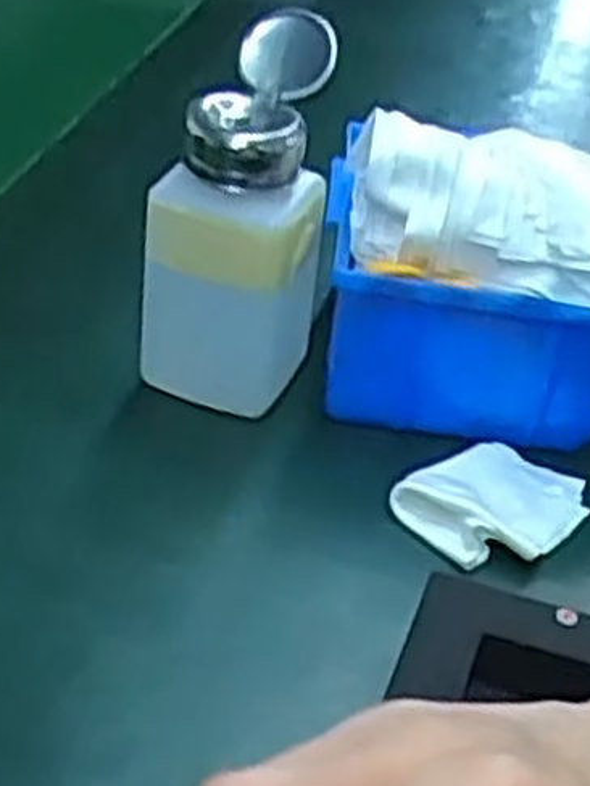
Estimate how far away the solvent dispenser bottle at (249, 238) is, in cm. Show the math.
Edges: (257, 20), (236, 418)
Physical size ≈ 14.2 cm
Apparent size = √((257 − 236)² + (418 − 20)²) = 399 px
Focal length ≈ 1220 px
Depth = focal length × physical size ÷ apparent size = 1220 × 14.2 ÷ 399 = 43.4 cm
